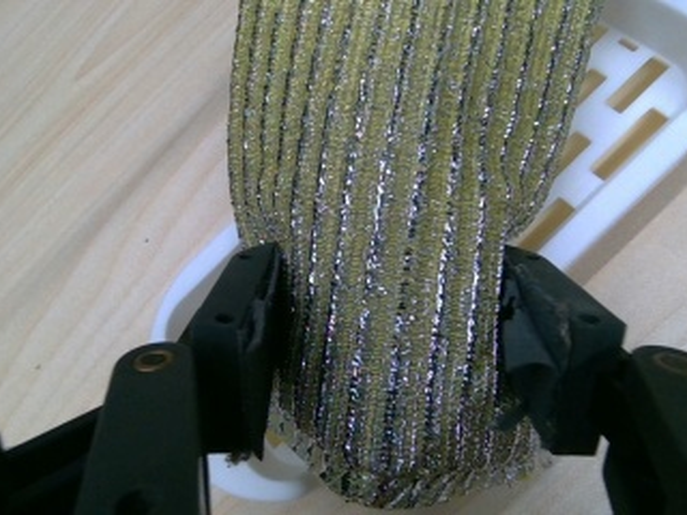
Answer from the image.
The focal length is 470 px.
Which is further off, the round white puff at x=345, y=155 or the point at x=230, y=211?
I'd need a view that shows the round white puff, and this one doesn't.

At which pixel can you see the cloth, and how far away, in inches?
x=404, y=215, 3 in

Give a pixel on a rack, and its distance along the optical axis in inches.
x=662, y=97, 4 in

